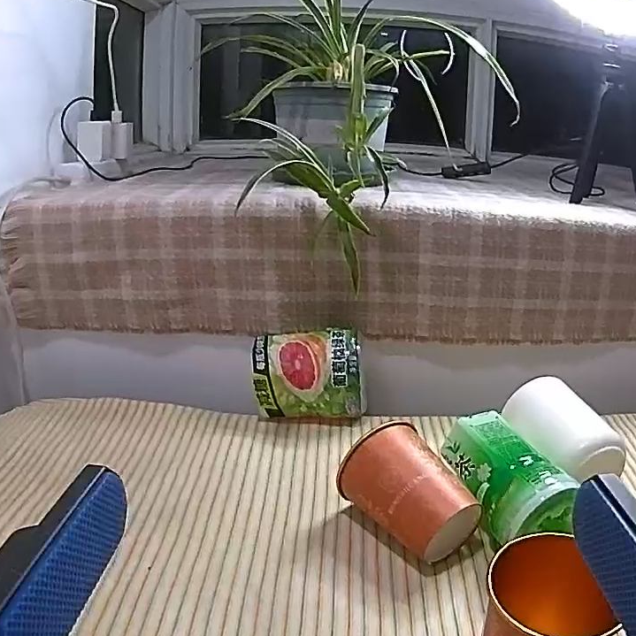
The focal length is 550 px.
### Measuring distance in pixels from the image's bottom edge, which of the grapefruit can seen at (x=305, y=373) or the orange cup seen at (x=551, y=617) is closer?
The orange cup

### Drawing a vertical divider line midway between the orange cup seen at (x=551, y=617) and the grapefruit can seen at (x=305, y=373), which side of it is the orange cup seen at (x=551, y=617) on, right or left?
Right

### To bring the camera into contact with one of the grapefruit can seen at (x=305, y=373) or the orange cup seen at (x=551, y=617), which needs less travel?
The orange cup

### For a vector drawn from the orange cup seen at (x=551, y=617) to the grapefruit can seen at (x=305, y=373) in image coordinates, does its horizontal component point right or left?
Left

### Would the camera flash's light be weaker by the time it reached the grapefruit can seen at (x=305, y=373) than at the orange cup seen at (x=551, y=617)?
Yes

